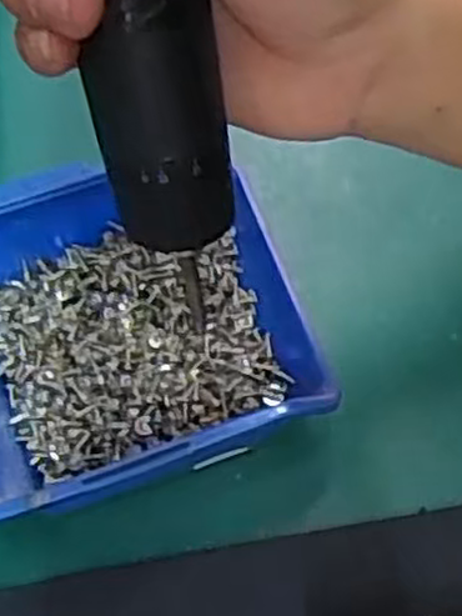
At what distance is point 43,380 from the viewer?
332mm

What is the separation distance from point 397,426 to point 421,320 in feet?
0.15

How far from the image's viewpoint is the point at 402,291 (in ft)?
1.19

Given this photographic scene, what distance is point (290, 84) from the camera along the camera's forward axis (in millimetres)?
236

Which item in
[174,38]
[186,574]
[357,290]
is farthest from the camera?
[357,290]

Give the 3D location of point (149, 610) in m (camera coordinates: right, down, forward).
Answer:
(-0.029, 0.107, 0.310)

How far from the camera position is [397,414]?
342mm

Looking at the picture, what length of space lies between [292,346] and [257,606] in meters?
0.09

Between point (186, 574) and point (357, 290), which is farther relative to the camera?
point (357, 290)

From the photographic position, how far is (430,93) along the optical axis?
9.65 inches

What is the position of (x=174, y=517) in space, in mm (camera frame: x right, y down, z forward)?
(-21, 78, 328)

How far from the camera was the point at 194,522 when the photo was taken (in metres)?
0.33

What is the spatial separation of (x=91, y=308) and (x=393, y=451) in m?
0.13

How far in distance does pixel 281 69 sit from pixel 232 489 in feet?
0.54

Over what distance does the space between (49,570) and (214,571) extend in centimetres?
5.9

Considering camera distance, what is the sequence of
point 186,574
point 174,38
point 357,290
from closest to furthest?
point 174,38 → point 186,574 → point 357,290

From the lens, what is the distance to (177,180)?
0.24 metres

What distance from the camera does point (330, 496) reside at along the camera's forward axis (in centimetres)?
33.0

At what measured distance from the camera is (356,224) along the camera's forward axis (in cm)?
37.3

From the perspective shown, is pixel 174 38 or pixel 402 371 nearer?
pixel 174 38

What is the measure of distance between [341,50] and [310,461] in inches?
6.49

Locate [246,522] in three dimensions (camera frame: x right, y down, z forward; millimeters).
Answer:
(6, 80, 326)

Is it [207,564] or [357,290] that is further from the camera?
[357,290]
